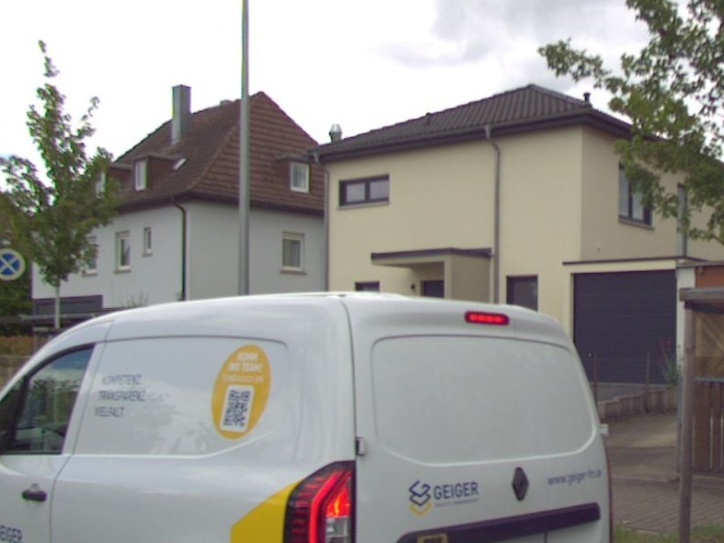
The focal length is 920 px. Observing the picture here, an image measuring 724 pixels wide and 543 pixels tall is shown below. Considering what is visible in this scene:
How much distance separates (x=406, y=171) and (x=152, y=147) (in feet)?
65.4

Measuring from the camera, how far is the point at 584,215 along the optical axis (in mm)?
21195

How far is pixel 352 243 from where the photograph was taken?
26148mm

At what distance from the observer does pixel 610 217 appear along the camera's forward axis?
22.1 metres

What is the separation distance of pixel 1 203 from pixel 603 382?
63.8 m

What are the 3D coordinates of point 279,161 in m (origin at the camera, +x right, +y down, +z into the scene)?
(-2.98, -4.03, 36.41)

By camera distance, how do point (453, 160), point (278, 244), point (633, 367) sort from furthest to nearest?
point (278, 244) > point (453, 160) > point (633, 367)

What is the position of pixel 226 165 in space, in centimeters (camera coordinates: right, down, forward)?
(-471, -368, 3468)

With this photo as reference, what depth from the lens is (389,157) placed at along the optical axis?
83.2ft

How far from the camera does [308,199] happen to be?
119 ft

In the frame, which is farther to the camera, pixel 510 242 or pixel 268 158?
pixel 268 158

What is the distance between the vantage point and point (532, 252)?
2193 cm

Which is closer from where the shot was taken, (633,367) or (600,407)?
(600,407)

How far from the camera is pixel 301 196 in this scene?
36.2 metres

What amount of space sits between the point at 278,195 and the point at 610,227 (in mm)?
16070

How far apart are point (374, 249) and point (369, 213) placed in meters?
1.01

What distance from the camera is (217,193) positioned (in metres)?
33.1

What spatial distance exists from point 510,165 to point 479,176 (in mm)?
988

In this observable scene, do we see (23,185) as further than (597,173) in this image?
No

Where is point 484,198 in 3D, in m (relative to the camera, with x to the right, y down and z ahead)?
(3.12, -1.78, 23.06)

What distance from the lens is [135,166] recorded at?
122 ft

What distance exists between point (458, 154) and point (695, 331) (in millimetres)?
8412

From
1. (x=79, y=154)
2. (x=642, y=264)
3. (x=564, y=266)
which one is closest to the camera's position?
(x=79, y=154)
